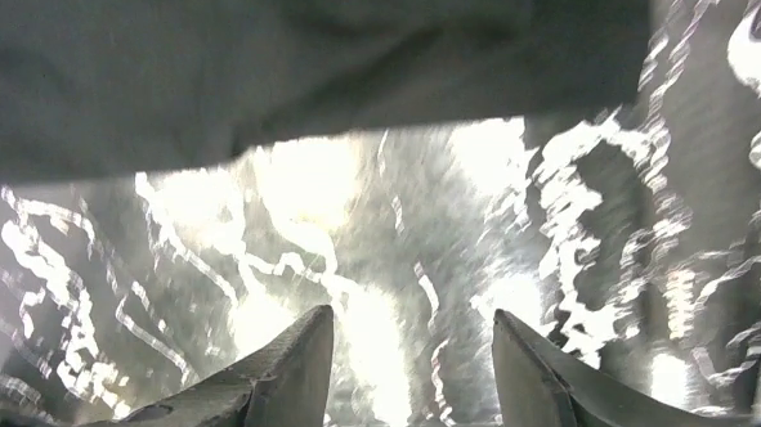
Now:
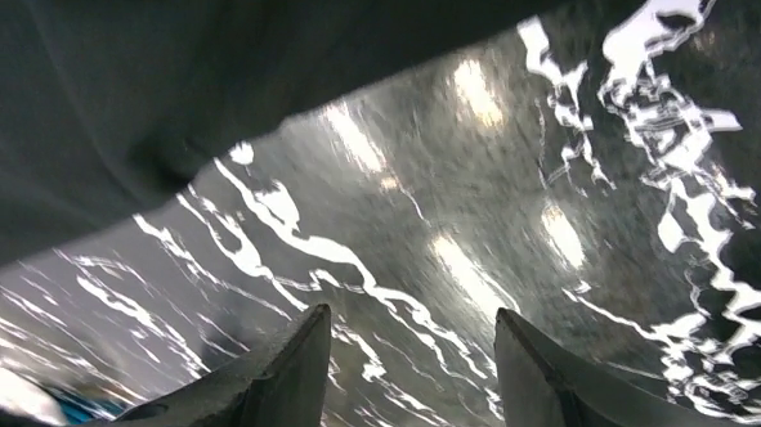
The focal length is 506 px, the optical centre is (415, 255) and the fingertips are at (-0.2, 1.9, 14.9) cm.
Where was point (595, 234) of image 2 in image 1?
[503, 259]
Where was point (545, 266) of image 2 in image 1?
[466, 277]
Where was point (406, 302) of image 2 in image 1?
[349, 296]
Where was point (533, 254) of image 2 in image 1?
[462, 266]
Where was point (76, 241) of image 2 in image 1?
[54, 184]
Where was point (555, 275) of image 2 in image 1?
[470, 285]
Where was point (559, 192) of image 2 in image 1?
[492, 227]
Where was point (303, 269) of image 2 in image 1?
[277, 252]
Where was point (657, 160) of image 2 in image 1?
[550, 219]
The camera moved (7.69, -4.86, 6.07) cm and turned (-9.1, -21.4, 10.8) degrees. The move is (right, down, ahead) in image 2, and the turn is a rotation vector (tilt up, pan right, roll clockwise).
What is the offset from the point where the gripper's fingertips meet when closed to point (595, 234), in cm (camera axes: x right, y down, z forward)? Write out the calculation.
Match in image 1: (503, 259)
Lens distortion: small
With the camera's turn undone = (503, 259) rotated by (9.1, 21.4, -10.8) degrees = (715, 132)
Parallax in x = 715 - 595 = 120 px
Pixels from centre = 715 - 415 = 300 px
Depth = (focal length · move right - pixels from centre · move ahead) / parallax = (506 · 7.69 - 300 · 6.07) / 120 = (3891.14 - 1821) / 120 = 2070.14 / 120 = 17.3 cm
Right of the camera = (x - centre x) · depth / focal length = (595 - 415) · 17.3 / 506 = 6.2 cm
Down from the camera = (y - centre y) · depth / focal length = (234 - 255) · 17.3 / 506 = -0.7 cm
Offset = (right, down, depth) - fingertips = (6.2, -0.7, 17.3) - (-0.2, 1.9, 14.9) = (6.4, -2.6, 2.4) cm
Between the fingers? no
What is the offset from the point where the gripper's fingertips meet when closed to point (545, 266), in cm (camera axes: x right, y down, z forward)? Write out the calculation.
Match in image 1: (466, 277)
Lens distortion: small
With the camera's turn undone = (466, 277) rotated by (9.1, 21.4, -10.8) degrees = (671, 163)
Parallax in x = 671 - 545 = 126 px
Pixels from centre = 671 - 415 = 256 px
Depth = (focal length · move right - pixels from centre · move ahead) / parallax = (506 · 7.69 - 256 · 6.07) / 126 = (3891.14 - 1553.92) / 126 = 2337.22 / 126 = 18.5 cm
Right of the camera = (x - centre x) · depth / focal length = (545 - 415) · 18.5 / 506 = 4.8 cm
Down from the camera = (y - centre y) · depth / focal length = (266 - 255) · 18.5 / 506 = 0.4 cm
Offset = (right, down, depth) - fingertips = (4.8, 0.4, 18.5) - (-0.2, 1.9, 14.9) = (5.0, -1.5, 3.6) cm
Between the fingers? no
